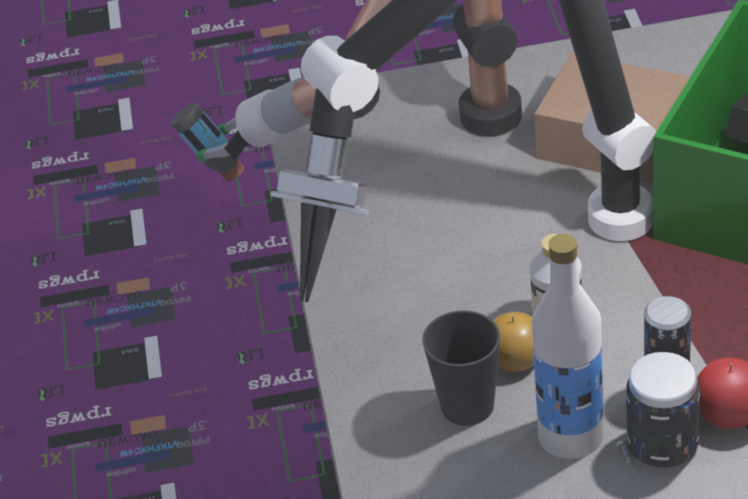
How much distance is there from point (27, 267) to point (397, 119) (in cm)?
120.6

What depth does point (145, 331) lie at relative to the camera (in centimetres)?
359.8

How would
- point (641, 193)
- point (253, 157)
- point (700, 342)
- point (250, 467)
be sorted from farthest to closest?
point (253, 157)
point (250, 467)
point (641, 193)
point (700, 342)

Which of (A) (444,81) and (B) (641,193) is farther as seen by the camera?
(A) (444,81)

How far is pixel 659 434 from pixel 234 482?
122.5cm

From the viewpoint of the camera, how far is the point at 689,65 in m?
2.810

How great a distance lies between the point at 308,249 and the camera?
2.345 meters

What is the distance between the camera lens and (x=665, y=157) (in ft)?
8.055

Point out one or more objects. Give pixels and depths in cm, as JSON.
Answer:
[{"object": "jar", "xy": [662, 409], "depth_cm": 221.1}]

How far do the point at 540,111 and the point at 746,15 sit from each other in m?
0.296

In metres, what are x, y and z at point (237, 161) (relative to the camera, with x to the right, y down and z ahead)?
(-0.179, -0.115, 2.636)

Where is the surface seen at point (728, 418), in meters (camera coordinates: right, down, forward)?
(0.401, 0.191, 2.269)

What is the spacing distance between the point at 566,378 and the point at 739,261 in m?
0.407

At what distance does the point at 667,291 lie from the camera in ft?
8.151

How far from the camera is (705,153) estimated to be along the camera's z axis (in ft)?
7.939

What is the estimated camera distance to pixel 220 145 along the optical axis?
2.611 metres

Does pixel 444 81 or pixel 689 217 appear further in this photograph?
pixel 444 81

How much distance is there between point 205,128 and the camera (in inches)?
102.39
